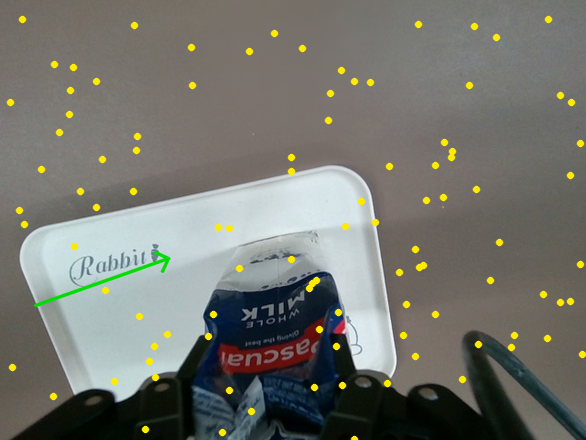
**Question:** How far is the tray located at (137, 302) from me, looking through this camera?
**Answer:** 322 millimetres

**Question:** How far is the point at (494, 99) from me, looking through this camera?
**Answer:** 286 millimetres

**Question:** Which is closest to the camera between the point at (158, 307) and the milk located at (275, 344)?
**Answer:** the milk located at (275, 344)

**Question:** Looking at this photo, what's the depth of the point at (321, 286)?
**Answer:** 172 millimetres

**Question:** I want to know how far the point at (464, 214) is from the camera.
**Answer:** 308 millimetres

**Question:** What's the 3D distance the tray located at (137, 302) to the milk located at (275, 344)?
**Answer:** 232 millimetres

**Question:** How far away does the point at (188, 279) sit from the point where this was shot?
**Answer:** 317 millimetres

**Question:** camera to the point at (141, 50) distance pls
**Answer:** 275 millimetres

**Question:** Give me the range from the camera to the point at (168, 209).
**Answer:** 303 millimetres

